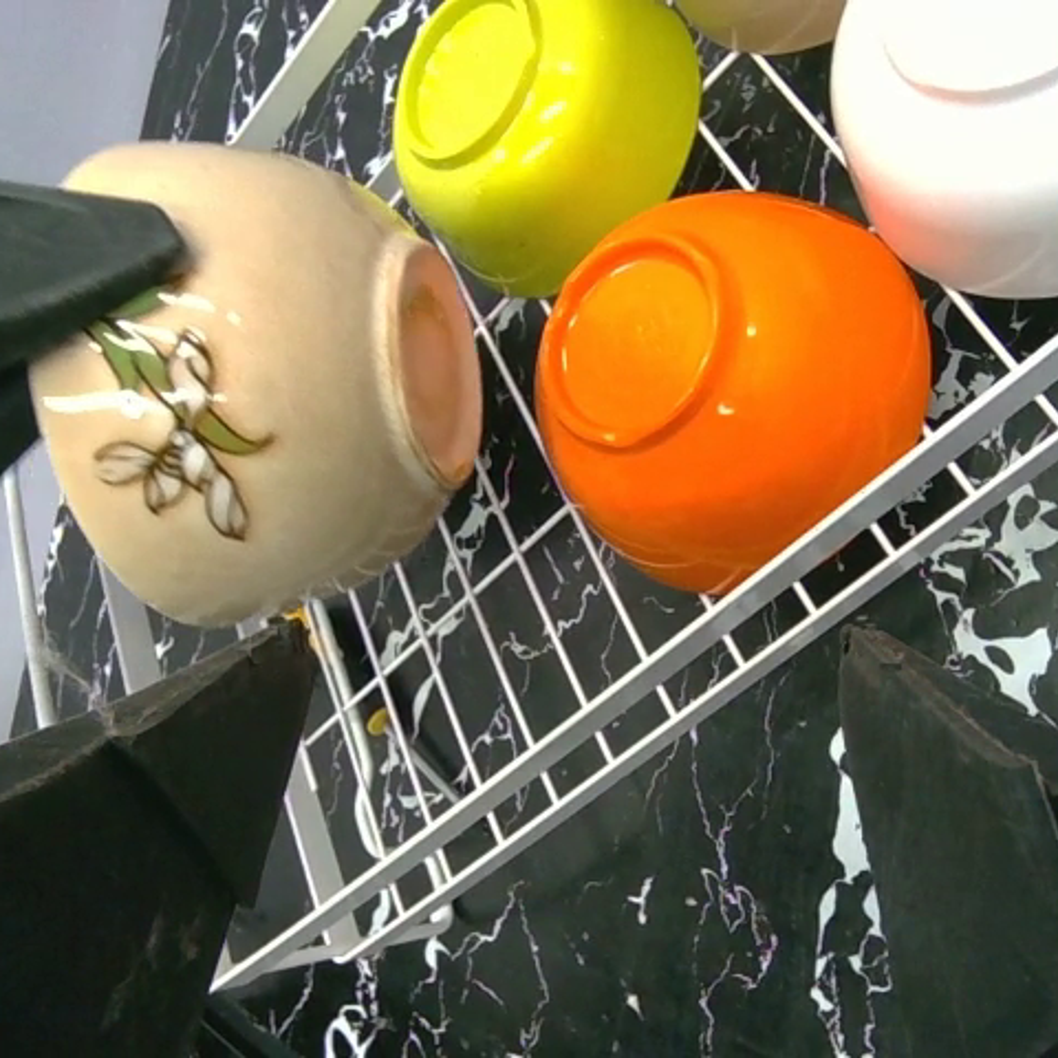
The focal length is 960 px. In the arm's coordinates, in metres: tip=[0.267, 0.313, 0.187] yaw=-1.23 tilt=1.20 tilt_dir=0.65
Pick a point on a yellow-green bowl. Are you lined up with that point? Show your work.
Yellow-green bowl: at (547, 109)
Where the gripper would land if lowered vertically: (938, 696)
Gap right in the image ≈ -0.069 m
Gap up in the image ≈ 0.172 m
Image right, in the arm's axes = (cos(yaw), sin(yaw)) = (cos(-1.23), sin(-1.23)) = (0.334, -0.942)
Image up, in the arm's axes = (-sin(yaw), cos(yaw)) = (0.942, 0.334)
Move = gap right × image right + gap up × image up = -0.069 × (0.334, -0.942) + 0.172 × (0.942, 0.334) = (0.139, 0.122) m
Goal = tip + move = (0.267, 0.313) + (0.139, 0.122) = (0.406, 0.435) m
Distance to move = √(0.139² + 0.122²) = 0.185 m
Lined up (within 0.02 m)? 0.185 ≥ 0.02, so no
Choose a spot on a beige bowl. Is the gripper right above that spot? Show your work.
Beige bowl: at (261, 408)
Where the gripper would land if lowered vertically: (938, 696)
Gap right in the image ≈ -0.067 m
Gap up in the image ≈ 0.051 m
Image right, in the arm's axes = (cos(yaw), sin(yaw)) = (cos(-1.23), sin(-1.23)) = (0.334, -0.942)
Image up, in the arm's axes = (-sin(yaw), cos(yaw)) = (0.942, 0.334)
Move = gap right × image right + gap up × image up = -0.067 × (0.334, -0.942) + 0.051 × (0.942, 0.334) = (0.026, 0.080) m
Goal = tip + move = (0.267, 0.313) + (0.026, 0.080) = (0.293, 0.393) m
Distance to move = √(0.026² + 0.080²) = 0.084 m
Lined up (within 0.02 m)? 0.084 ≥ 0.02, so no
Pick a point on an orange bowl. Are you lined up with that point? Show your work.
Orange bowl: at (735, 353)
Where the gripper would land if lowered vertically: (938, 696)
Gap right in the image ≈ -0.009 m
Gap up in the image ≈ 0.077 m
Image right, in the arm's axes = (cos(yaw), sin(yaw)) = (cos(-1.23), sin(-1.23)) = (0.334, -0.942)
Image up, in the arm's axes = (-sin(yaw), cos(yaw)) = (0.942, 0.334)
Move = gap right × image right + gap up × image up = -0.009 × (0.334, -0.942) + 0.077 × (0.942, 0.334) = (0.070, 0.034) m
Goal = tip + move = (0.267, 0.313) + (0.070, 0.034) = (0.337, 0.347) m
Distance to move = √(0.070² + 0.034²) = 0.078 m
Lined up (within 0.02 m)? 0.078 ≥ 0.02, so no
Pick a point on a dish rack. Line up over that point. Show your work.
Dish rack: at (397, 695)
Where the gripper would land if lowered vertically: (938, 696)
Gap right in the image ≈ -0.233 m
Gap up in the image ≈ 0.010 m
Image right, in the arm's axes = (cos(yaw), sin(yaw)) = (cos(-1.23), sin(-1.23)) = (0.334, -0.942)
Image up, in the arm's axes = (-sin(yaw), cos(yaw)) = (0.942, 0.334)
Move = gap right × image right + gap up × image up = -0.233 × (0.334, -0.942) + 0.010 × (0.942, 0.334) = (-0.068, 0.223) m
Goal = tip + move = (0.267, 0.313) + (-0.068, 0.223) = (0.199, 0.536) m
Distance to move = √((-0.068)² + 0.223²) = 0.233 m
Lined up before moving (within 0.02 m)? 0.233 ≥ 0.02, so no
